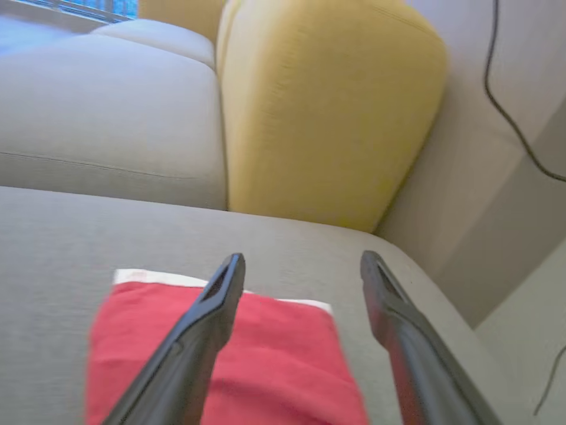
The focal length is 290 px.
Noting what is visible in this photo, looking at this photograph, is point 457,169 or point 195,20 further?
point 195,20

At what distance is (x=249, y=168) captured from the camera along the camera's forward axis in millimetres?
528

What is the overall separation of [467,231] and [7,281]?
1.838 feet

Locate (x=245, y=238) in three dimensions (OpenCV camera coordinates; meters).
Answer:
(-0.043, 0.030, 0.338)

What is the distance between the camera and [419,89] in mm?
463

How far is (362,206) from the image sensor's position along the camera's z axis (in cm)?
57.0

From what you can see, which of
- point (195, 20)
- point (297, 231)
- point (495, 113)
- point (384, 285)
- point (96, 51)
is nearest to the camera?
point (384, 285)

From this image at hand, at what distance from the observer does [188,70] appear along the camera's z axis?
110.5 centimetres

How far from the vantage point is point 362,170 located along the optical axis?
0.526m

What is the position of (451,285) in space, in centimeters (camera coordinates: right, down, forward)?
(31.0, 13.3, 50.8)

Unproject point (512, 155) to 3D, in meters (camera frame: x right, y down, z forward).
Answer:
(0.334, -0.084, 0.408)

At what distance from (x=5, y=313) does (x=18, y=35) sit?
10.321 feet

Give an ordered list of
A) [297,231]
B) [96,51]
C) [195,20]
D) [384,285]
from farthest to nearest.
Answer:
1. [195,20]
2. [96,51]
3. [297,231]
4. [384,285]

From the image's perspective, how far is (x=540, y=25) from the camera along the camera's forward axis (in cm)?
38.8

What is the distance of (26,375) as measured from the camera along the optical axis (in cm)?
16.2

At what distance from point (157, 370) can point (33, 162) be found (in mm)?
534

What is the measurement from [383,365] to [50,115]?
2.027 ft

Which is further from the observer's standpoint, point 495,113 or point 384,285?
point 495,113

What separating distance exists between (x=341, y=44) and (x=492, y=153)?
0.919 ft

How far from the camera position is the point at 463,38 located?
1.662 ft

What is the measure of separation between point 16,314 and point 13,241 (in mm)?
82

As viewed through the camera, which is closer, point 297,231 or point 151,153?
point 297,231

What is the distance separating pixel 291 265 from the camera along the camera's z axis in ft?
1.042
